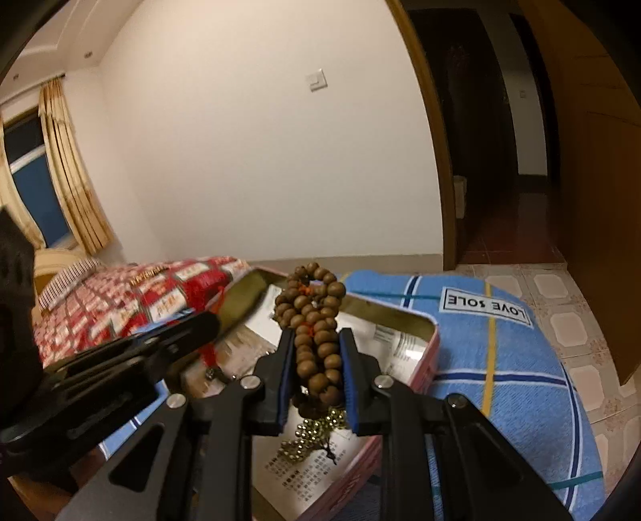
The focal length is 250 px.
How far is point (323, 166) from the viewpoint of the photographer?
1133 mm

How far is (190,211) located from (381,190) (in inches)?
53.73

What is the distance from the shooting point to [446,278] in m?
0.223

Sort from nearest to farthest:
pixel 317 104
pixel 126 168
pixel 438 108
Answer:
pixel 438 108 → pixel 317 104 → pixel 126 168

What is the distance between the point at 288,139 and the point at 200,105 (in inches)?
25.56

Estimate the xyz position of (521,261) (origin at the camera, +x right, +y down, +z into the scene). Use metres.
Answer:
(1.172, -0.068, 1.010)

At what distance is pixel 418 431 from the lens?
52mm

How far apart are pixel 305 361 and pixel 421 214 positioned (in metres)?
1.177

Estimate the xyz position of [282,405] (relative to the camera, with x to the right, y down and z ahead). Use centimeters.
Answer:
(-1.0, 4.3, 7.1)

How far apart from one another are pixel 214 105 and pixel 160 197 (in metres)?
0.989

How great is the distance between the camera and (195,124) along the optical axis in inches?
47.36

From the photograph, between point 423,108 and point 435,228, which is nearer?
point 423,108

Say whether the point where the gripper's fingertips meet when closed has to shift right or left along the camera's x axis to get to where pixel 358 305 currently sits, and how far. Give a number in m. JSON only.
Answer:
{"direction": "right", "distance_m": 0.033}

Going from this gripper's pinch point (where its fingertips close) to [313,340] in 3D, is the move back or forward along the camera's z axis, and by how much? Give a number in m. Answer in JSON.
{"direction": "back", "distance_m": 0.021}

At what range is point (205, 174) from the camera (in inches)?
55.21

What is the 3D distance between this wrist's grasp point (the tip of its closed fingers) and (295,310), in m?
0.020

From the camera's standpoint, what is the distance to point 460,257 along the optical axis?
1237mm

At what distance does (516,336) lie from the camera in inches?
5.46

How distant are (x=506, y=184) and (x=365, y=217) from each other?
2070 millimetres

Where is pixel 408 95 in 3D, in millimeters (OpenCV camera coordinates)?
(405, -757, 783)

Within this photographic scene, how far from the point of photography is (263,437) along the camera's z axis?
0.486 feet

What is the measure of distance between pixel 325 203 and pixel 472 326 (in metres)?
1.165

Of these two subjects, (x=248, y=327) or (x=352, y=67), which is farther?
(x=352, y=67)

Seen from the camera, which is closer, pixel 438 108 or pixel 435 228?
pixel 438 108

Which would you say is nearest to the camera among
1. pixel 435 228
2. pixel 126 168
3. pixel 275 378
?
pixel 275 378

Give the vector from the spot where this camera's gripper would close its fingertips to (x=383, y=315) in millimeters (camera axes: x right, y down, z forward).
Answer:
(49, -7, 40)

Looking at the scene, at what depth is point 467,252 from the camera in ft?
4.089
